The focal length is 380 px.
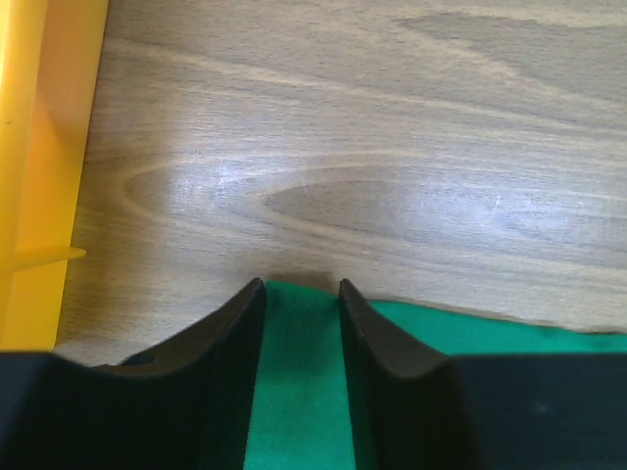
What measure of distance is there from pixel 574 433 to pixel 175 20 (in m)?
0.173

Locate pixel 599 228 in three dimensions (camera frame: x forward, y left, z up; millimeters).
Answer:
(160, -119, 5)

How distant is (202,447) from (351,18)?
0.153m

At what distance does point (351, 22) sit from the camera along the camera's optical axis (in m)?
0.150

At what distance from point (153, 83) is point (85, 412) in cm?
14.2

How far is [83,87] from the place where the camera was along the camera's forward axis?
5.45 inches

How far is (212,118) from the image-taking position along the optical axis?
152mm

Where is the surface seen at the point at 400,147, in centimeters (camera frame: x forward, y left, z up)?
(15.5, -3.4, 3.7)

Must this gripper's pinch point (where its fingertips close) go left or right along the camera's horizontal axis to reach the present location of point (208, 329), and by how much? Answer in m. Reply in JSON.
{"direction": "left", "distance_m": 0.020}

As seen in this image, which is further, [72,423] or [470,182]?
[470,182]

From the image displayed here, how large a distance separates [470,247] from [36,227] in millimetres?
161

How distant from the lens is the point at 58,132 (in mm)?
128

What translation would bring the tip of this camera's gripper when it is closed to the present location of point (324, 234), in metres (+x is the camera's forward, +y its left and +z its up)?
(0.008, -0.010, 0.021)

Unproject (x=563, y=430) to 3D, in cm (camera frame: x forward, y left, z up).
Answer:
(2.9, -1.9, -1.5)

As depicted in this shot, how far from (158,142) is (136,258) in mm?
48

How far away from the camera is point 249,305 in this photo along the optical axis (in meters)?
0.114

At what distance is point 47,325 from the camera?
5.73 inches

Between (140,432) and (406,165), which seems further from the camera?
(406,165)

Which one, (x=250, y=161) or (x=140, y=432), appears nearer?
(x=140, y=432)

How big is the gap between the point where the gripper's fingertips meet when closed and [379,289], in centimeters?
3.5

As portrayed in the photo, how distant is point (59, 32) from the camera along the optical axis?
11.7cm

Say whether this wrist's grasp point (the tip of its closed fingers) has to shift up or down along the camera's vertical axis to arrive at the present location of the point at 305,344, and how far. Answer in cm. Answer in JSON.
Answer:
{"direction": "down", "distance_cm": 2.4}

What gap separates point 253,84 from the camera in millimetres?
151

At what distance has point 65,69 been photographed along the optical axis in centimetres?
12.4

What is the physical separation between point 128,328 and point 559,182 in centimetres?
18.9
